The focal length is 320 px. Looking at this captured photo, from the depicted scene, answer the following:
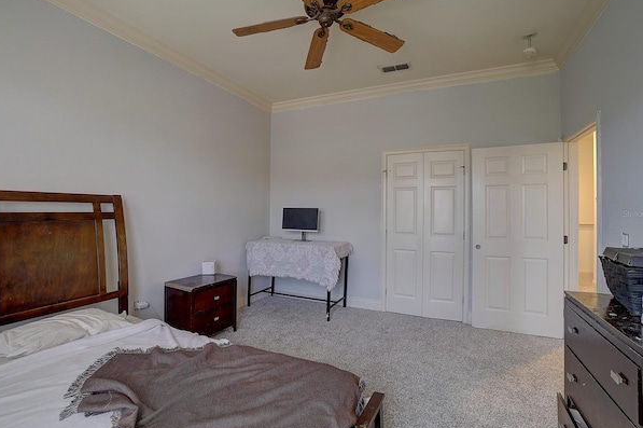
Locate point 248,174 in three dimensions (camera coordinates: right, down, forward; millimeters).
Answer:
(-1008, -549, 4359)

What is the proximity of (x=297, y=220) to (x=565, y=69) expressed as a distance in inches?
134

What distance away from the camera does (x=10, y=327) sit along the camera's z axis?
200 cm

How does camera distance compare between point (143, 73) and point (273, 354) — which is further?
point (143, 73)

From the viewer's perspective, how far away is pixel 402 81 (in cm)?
394

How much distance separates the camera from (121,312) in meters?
2.53

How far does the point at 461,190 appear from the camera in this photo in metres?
3.81

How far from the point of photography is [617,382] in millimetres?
1158

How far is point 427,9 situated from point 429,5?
0.13 ft

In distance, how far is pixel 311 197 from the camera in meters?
4.60

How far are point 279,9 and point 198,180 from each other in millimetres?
1912

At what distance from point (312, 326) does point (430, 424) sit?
1.83 metres

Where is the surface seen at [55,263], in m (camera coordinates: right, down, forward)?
(-1.81, 0.34, 2.14)

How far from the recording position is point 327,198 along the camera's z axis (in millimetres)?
4505

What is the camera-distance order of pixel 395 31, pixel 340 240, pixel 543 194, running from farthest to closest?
pixel 340 240 → pixel 543 194 → pixel 395 31

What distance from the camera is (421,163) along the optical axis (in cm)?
399

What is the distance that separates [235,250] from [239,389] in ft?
9.50

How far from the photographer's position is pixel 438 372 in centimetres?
259

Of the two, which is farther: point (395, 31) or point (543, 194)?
point (543, 194)

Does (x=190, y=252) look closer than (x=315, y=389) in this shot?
No

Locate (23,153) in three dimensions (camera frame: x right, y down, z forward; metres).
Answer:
(-1.99, -0.40, 2.09)

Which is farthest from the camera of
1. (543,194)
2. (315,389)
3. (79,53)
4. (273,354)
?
(543,194)

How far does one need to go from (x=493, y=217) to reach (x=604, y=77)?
1.59 m
